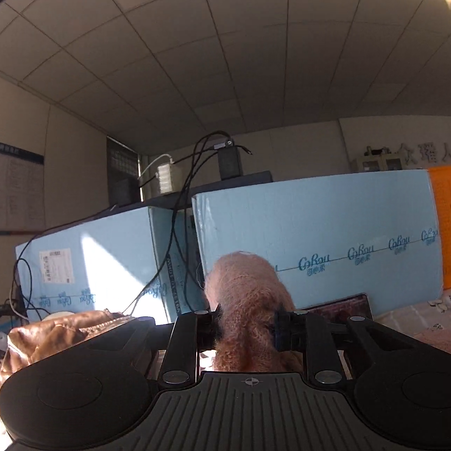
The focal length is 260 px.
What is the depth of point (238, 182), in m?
0.449
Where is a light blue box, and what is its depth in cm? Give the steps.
Pixel: (336, 237)
Endpoints: (311, 178), (325, 301)
Apparent span = √((325 − 311)² + (301 − 178)²) = 124 px
True span ≈ 20.3 cm
Depth = focal length × true span ÷ apparent span = 260 × 20.3 ÷ 124 = 42.6 cm
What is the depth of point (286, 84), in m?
2.746
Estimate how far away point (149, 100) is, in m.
2.545
